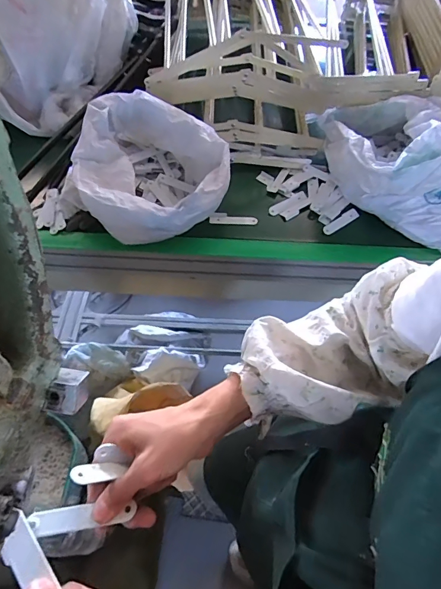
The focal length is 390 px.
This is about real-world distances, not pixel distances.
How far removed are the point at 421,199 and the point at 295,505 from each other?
579mm

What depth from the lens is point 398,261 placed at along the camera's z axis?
1.256 ft

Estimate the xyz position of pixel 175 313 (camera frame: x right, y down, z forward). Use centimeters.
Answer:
(-18.0, 6.8, 157.4)

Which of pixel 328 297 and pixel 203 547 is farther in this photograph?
pixel 203 547

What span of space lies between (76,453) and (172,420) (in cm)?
25.6

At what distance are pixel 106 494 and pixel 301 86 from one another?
84.3cm

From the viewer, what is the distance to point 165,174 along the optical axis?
0.79 meters

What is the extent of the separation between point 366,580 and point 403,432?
0.598ft

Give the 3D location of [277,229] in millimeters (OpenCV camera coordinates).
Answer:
(117, -134, 781)

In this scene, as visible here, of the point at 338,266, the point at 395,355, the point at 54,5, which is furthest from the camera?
the point at 54,5

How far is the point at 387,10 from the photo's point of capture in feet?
3.64

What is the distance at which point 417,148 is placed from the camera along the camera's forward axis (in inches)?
26.11

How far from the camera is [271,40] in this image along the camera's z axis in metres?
0.76

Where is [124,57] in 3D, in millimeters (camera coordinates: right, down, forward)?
(-254, -631, 978)

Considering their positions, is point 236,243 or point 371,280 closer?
point 371,280

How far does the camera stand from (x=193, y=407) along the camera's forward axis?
357 millimetres

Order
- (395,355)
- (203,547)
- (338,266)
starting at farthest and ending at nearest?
(203,547)
(338,266)
(395,355)

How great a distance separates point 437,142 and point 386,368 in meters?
0.50

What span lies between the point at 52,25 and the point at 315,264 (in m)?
0.82

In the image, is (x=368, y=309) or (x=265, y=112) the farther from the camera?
(x=265, y=112)

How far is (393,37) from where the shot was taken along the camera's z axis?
3.922ft

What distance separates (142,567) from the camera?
110.8 centimetres

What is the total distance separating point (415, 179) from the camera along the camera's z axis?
0.66 m
